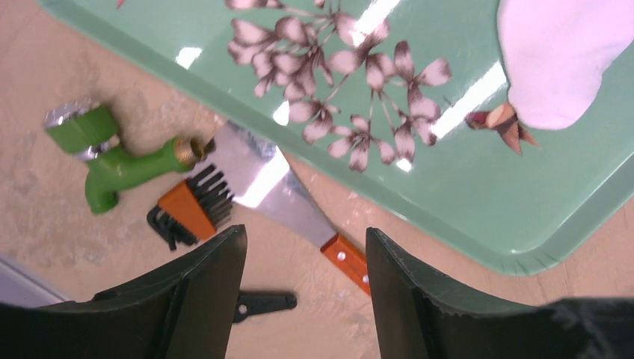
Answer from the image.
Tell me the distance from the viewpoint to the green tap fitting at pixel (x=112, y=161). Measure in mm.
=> 234 mm.
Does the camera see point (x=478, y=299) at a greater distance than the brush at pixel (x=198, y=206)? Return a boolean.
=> False
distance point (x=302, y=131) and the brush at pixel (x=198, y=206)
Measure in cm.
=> 10.4 cm.
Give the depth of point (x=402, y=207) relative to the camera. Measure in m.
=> 0.257 m.
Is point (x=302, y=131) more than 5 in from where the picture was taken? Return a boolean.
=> True
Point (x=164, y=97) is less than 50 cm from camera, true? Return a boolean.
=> True
